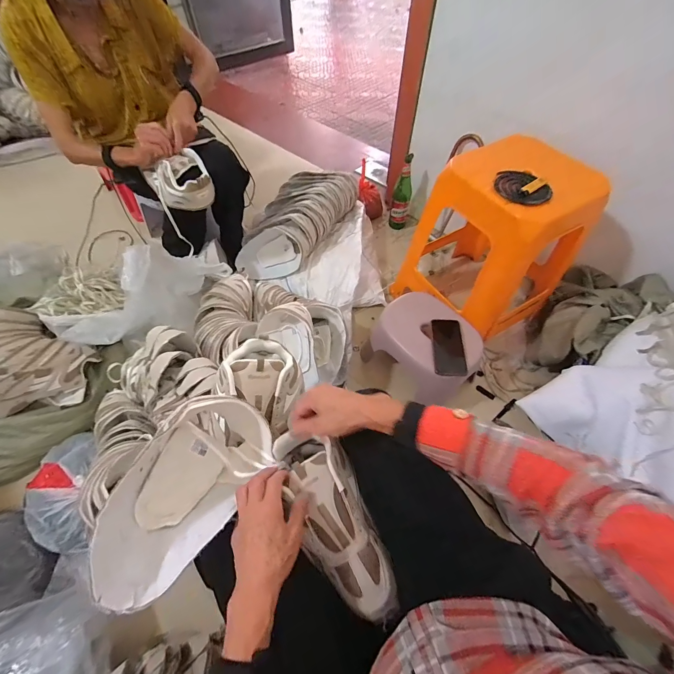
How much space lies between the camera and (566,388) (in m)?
0.83

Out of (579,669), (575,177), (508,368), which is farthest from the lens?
(508,368)

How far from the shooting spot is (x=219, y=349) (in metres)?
0.79

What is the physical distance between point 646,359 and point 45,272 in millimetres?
1824

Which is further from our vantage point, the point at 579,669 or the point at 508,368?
the point at 508,368

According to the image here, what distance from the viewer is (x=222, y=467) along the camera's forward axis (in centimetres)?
46.3

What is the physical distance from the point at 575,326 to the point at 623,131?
30.73 inches

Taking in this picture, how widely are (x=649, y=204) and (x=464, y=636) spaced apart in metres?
1.53

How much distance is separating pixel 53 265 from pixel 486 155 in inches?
54.16

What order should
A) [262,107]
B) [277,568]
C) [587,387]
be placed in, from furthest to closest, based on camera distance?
1. [262,107]
2. [587,387]
3. [277,568]

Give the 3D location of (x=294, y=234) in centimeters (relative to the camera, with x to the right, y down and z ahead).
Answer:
(-13.9, -33.4, 105.2)

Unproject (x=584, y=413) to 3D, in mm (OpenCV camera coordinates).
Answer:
(617, 191, 801)

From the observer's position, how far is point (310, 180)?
3.837 feet

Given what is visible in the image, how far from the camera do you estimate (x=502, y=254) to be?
0.74m

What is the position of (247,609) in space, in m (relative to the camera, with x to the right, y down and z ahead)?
(-0.089, 0.271, 0.321)

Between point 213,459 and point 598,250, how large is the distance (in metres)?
1.38

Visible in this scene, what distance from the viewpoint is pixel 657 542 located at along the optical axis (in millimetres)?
218

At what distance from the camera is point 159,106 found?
100.1 centimetres

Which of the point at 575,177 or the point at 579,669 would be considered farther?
the point at 575,177

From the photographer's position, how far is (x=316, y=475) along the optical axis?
44.0cm

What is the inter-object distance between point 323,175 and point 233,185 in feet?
1.19

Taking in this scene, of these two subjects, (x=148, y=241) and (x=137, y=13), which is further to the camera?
(x=148, y=241)

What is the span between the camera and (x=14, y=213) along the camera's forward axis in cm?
188.0
